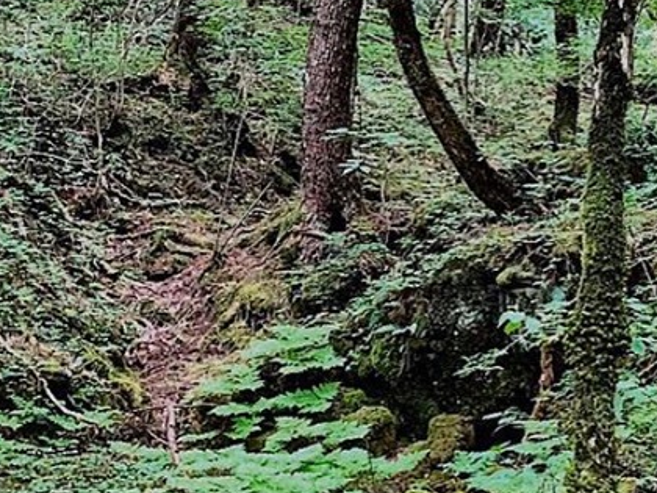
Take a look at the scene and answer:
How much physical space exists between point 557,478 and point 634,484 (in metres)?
0.43

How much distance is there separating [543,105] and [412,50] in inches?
235

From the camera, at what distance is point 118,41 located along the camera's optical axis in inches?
478

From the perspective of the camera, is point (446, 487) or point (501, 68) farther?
point (501, 68)

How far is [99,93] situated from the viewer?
38.1 feet

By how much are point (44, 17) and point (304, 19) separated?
3.07 meters

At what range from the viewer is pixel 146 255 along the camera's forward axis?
34.0ft

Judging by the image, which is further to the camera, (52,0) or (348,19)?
(52,0)

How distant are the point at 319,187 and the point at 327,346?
2.18 m

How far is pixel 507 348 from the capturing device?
6.09 m

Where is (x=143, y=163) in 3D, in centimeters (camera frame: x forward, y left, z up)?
(1173, 186, 85)

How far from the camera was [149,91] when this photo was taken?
12.7 meters

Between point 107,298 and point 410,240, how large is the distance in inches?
97.8

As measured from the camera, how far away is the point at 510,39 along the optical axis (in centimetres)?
1857

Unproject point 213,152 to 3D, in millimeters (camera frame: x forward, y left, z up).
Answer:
(12310, 1216, 1014)

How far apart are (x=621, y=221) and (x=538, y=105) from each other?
11.1 meters

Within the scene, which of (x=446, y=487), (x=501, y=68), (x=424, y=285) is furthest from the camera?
(x=501, y=68)

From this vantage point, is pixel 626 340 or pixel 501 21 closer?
pixel 626 340

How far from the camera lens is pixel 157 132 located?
478 inches

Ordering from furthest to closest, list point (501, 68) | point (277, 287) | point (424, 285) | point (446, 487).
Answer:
point (501, 68) → point (277, 287) → point (424, 285) → point (446, 487)

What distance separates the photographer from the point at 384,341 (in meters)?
7.30

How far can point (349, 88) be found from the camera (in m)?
9.66

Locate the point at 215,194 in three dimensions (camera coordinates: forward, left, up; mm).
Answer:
(11770, 1146, 534)
